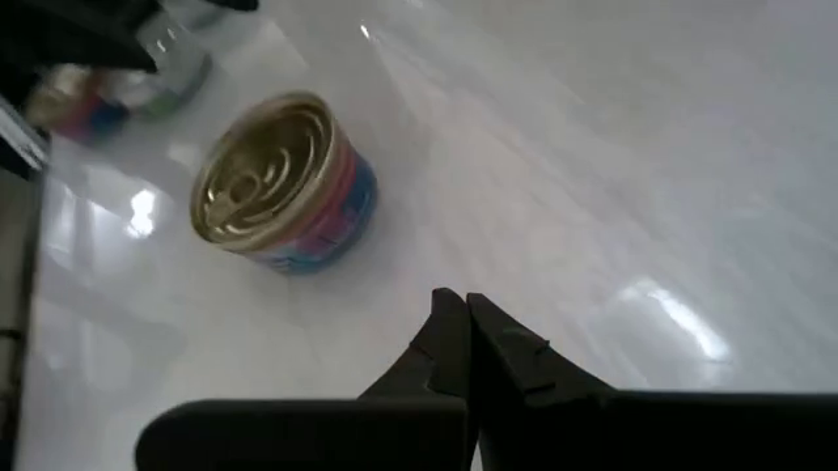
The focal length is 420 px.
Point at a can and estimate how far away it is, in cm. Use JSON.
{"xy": [286, 183], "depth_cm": 18.9}
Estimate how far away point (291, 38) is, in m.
0.335
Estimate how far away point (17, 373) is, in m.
0.289
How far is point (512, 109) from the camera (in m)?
0.207
